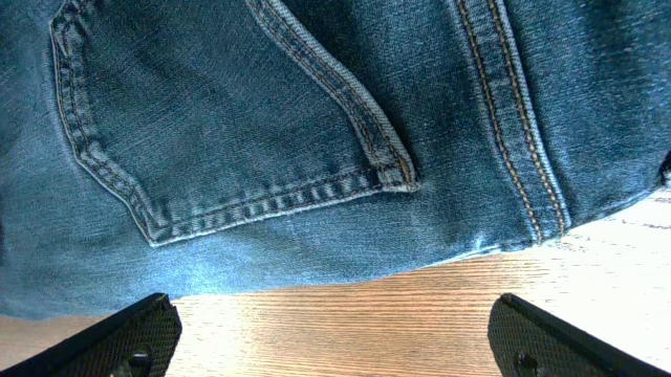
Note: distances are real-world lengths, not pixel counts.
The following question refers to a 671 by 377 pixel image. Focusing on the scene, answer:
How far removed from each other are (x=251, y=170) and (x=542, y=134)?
11.2 cm

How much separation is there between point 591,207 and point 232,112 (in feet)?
0.452

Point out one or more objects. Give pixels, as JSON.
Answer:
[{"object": "stitched back pocket", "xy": [232, 116]}]

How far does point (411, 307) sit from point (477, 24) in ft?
0.421

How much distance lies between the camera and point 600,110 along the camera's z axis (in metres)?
0.102

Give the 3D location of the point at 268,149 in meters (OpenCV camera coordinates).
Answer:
(-0.027, -0.016, 0.146)

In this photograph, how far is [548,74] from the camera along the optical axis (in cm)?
10.3

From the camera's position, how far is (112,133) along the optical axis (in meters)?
0.176

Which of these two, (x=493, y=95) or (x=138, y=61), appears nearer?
(x=493, y=95)

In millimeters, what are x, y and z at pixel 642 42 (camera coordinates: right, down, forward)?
(87, -41, 95)

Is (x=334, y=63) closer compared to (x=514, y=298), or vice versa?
(x=514, y=298)

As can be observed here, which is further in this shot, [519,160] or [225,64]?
[225,64]

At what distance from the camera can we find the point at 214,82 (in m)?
0.149

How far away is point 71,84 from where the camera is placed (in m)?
0.174

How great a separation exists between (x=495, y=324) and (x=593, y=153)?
61mm

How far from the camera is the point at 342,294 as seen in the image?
17.9cm

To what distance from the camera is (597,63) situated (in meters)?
0.100

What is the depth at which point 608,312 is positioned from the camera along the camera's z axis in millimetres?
142
